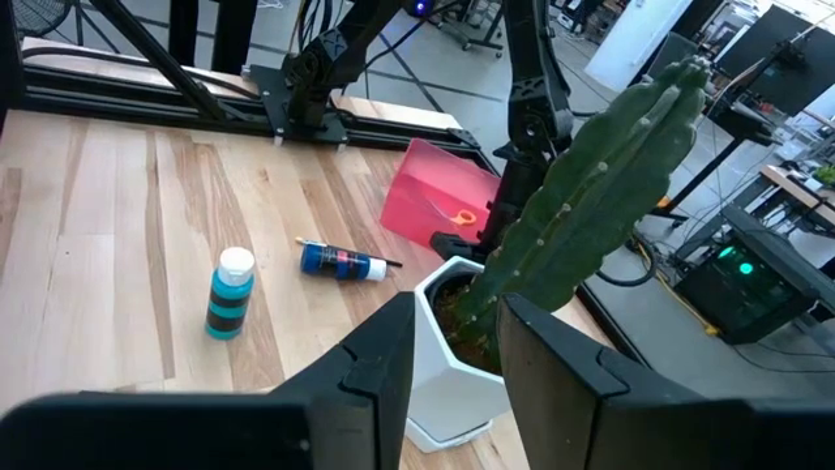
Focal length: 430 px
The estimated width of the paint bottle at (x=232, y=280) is 3 cm.
